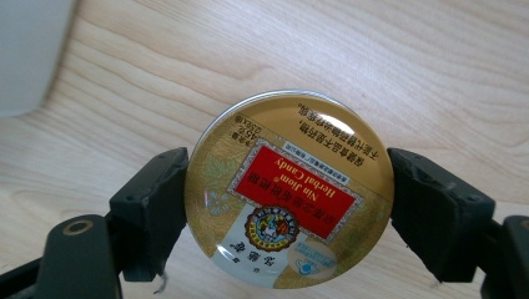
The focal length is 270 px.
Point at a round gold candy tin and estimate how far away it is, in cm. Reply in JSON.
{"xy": [288, 198], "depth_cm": 7.5}
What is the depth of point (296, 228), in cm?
7.8
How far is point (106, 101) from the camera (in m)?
0.147
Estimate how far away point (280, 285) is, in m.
0.083
